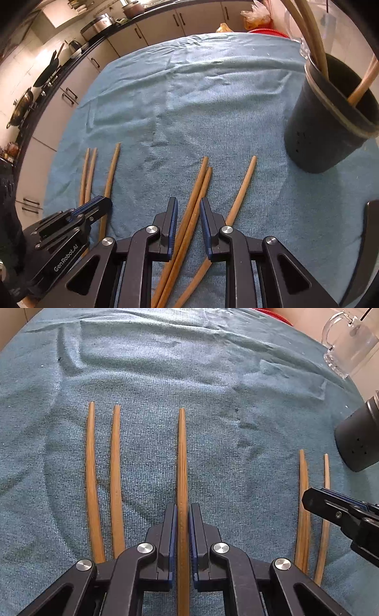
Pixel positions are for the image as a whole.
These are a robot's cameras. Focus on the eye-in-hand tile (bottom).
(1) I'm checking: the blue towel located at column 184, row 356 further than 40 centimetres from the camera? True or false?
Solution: false
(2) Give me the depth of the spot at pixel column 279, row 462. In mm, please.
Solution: 167 millimetres
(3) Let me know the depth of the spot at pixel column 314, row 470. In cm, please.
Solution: 17.8 centimetres
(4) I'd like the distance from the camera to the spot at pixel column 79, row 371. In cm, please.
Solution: 15.2 centimetres
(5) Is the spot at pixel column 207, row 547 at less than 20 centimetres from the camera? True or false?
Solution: true
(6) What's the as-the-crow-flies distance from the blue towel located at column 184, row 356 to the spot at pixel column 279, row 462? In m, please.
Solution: 0.145 metres
